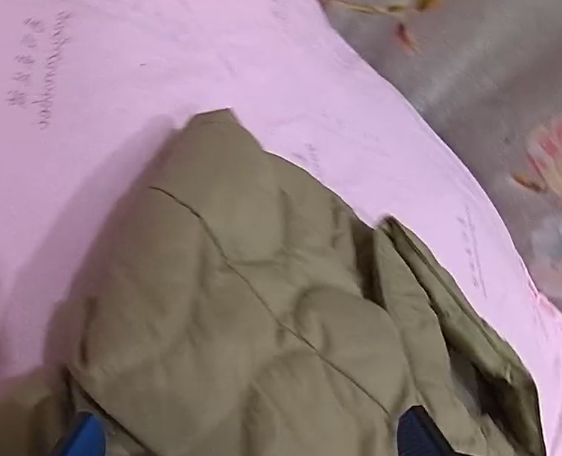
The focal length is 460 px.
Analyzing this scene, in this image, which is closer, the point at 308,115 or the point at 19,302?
the point at 19,302

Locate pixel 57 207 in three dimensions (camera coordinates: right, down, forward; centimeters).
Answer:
(-9.7, -1.1, 18.3)

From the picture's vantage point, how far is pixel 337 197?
0.307 metres

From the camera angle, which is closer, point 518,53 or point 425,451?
point 425,451

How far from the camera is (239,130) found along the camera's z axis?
0.240 meters

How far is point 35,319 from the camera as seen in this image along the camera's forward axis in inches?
6.01

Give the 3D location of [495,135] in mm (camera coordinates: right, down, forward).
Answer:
(285, -129, 558)

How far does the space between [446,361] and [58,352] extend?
24.4 centimetres

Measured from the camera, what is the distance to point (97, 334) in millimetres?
137

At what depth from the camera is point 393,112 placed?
1.706ft

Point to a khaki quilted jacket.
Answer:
[264, 370]

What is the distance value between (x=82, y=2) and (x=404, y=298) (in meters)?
0.284

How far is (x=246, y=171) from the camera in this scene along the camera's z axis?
0.731 ft

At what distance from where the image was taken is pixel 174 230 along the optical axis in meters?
0.177

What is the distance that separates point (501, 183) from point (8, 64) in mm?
602

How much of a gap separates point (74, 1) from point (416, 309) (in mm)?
299

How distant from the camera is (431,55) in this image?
53.0cm

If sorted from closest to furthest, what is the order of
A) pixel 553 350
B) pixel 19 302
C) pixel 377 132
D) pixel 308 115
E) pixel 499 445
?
pixel 19 302 < pixel 499 445 < pixel 308 115 < pixel 377 132 < pixel 553 350
